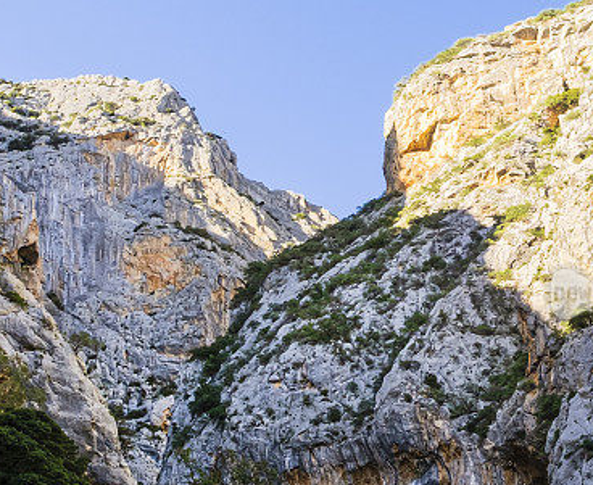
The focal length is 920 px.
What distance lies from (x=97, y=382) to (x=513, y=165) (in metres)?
38.2

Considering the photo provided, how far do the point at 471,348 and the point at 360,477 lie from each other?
444 inches

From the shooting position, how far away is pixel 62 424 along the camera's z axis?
50.4m

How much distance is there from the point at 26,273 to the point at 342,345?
1070 inches

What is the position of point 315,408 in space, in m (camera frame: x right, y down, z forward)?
(1.25, 11.41, 62.32)

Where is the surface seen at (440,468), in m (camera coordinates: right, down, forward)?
(8.79, 13.81, 55.61)

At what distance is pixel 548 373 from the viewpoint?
55.1m

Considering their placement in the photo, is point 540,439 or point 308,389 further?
point 308,389

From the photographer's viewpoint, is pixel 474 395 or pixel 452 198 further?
pixel 452 198

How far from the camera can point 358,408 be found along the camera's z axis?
60879mm

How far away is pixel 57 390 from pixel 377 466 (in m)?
20.5

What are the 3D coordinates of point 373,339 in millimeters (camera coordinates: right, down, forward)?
(5490, 7021, 65957)

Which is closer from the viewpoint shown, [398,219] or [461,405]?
[461,405]

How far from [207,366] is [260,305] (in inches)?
306

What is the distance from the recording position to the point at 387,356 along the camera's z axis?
64300 millimetres

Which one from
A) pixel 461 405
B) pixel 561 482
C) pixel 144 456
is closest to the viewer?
pixel 561 482

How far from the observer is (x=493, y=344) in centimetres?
6115

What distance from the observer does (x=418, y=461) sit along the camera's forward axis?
5654 centimetres

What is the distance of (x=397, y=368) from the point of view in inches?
2381

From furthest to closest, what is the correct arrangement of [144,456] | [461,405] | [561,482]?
[144,456]
[461,405]
[561,482]

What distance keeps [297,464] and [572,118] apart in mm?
33860

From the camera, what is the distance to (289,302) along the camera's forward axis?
75306mm

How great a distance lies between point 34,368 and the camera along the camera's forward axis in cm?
5263
